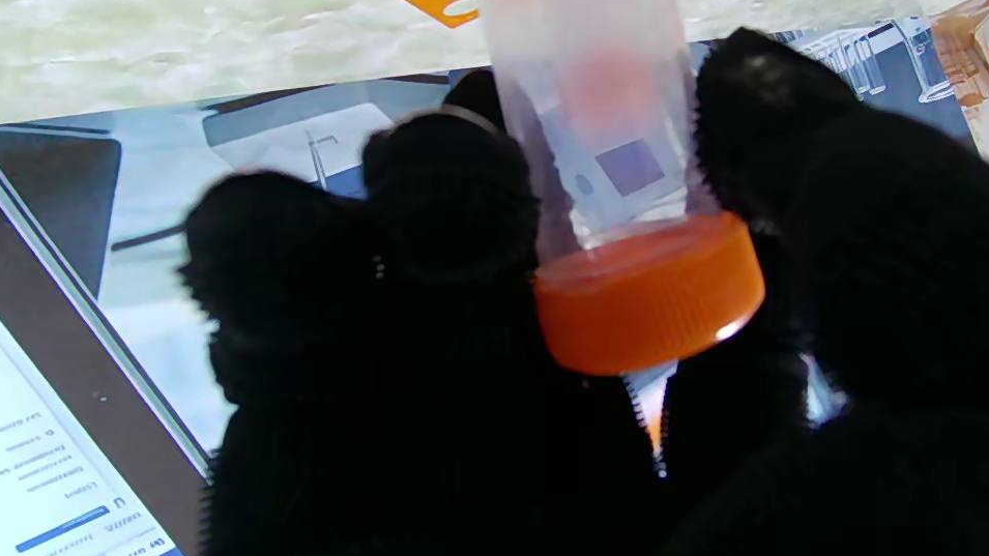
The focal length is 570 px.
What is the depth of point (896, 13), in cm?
81.7
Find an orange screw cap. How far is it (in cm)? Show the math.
Location: (648, 306)
Edge pixels: (541, 327), (758, 261)
Span in pixels = √((758 − 541)² + (327 − 261)²) = 227 px
True span ≈ 3.6 cm
Depth = focal length × true span ÷ span in pixels = 570 × 3.6 ÷ 227 = 9.0 cm
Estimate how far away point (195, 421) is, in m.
0.429
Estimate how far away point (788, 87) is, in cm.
8.1
